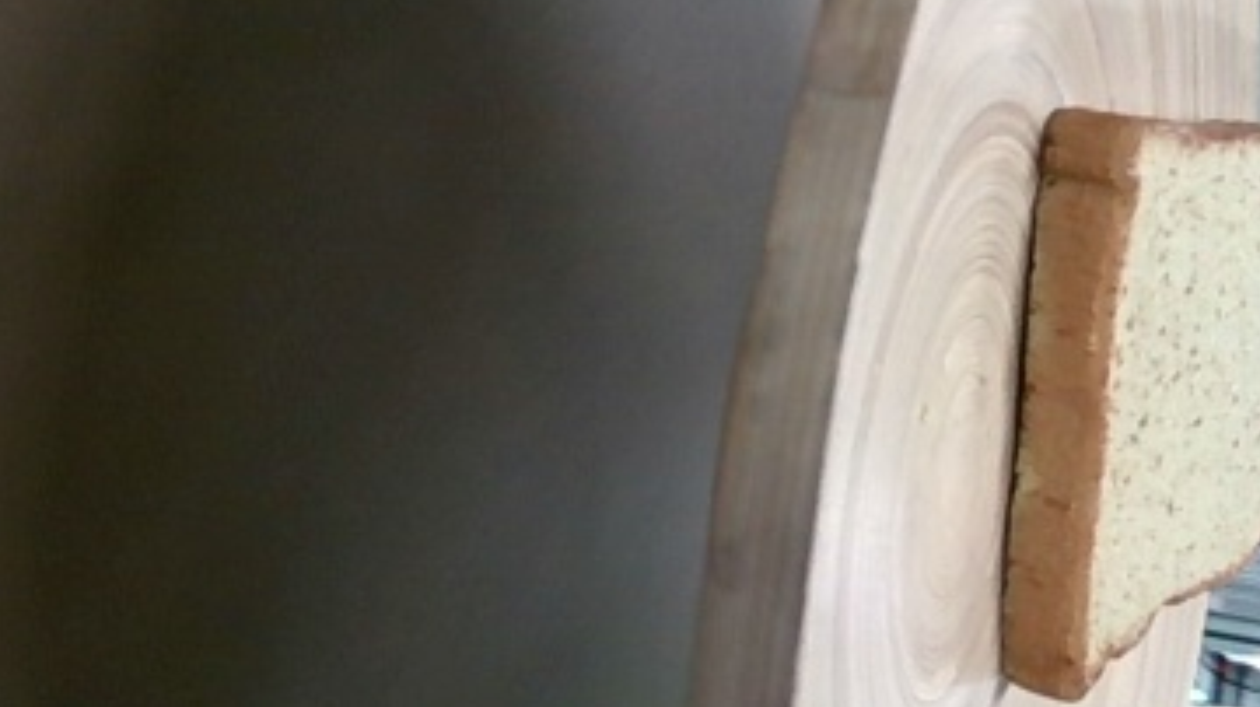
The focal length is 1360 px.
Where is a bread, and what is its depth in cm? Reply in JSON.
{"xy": [1188, 253], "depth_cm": 22.0}
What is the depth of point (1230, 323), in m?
0.24
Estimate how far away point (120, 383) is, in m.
0.15
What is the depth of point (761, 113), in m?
0.33
